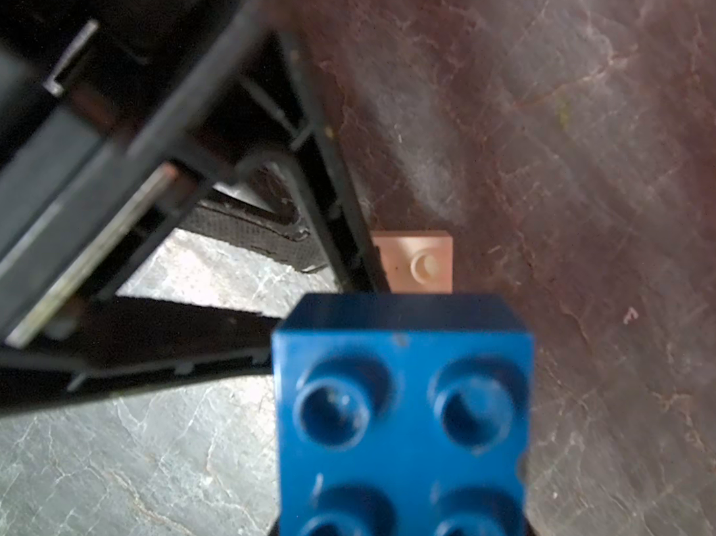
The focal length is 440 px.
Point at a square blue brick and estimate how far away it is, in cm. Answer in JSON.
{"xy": [402, 443], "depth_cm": 5.5}
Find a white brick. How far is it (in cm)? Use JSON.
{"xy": [415, 263], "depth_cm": 12.9}
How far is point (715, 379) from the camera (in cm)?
15.4
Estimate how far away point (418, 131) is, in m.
0.145
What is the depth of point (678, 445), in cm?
15.7
